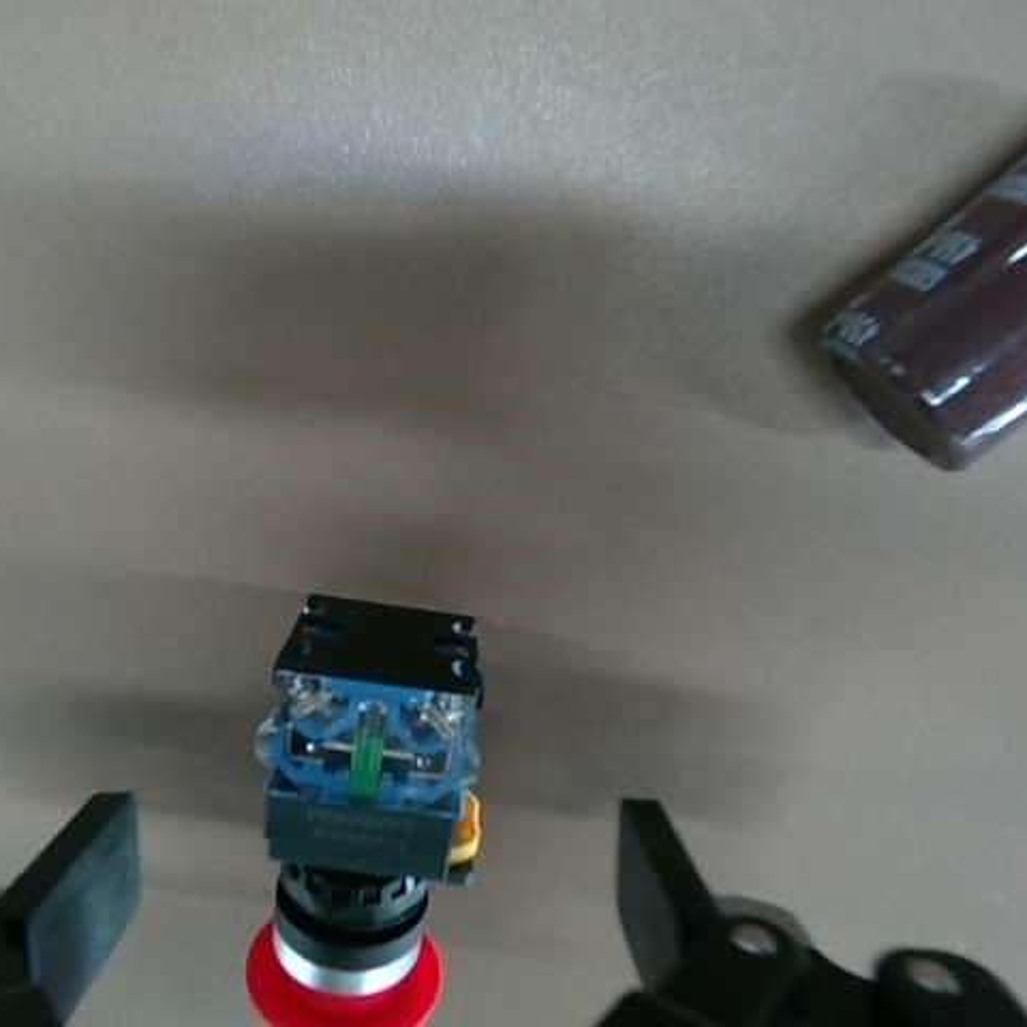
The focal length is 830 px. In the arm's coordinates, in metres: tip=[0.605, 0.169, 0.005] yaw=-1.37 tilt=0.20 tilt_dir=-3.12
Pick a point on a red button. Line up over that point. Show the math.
Red button: at (366, 796)
Spot straight below the gripper: (385, 818)
Offset right in the image ≈ 0.000 m
Offset up in the image ≈ 0.022 m
Image right, in the arm's axes = (cos(yaw), sin(yaw)) = (cos(-1.37), sin(-1.37)) = (0.199, -0.980)
Image up, in the arm's axes = (-sin(yaw), cos(yaw)) = (0.980, 0.199)
Move = offset right × image right + offset up × image up = 0.000 × (0.199, -0.980) + 0.022 × (0.980, 0.199) = (0.022, 0.004) m
Goal = tip + move = (0.605, 0.169) + (0.022, 0.004) = (0.627, 0.173) m
Length of the move = √(0.022² + 0.004²) = 0.022 m
Lined up before the move (within 0.02 m)? 0.022 ≥ 0.02, so no
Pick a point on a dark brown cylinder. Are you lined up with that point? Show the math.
Dark brown cylinder: at (980, 322)
Spot straight below the gripper: (385, 818)
Offset right in the image ≈ 0.087 m
Offset up in the image ≈ 0.097 m
Image right, in the arm's axes = (cos(yaw), sin(yaw)) = (cos(-1.37), sin(-1.37)) = (0.199, -0.980)
Image up, in the arm's axes = (-sin(yaw), cos(yaw)) = (0.980, 0.199)
Move = offset right × image right + offset up × image up = 0.087 × (0.199, -0.980) + 0.097 × (0.980, 0.199) = (0.112, -0.066) m
Goal = tip + move = (0.605, 0.169) + (0.112, -0.066) = (0.717, 0.103) m
Length of the move = √(0.112² + (-0.066)²) = 0.130 m
Lined up (within 0.02 m)? 0.130 ≥ 0.02, so no
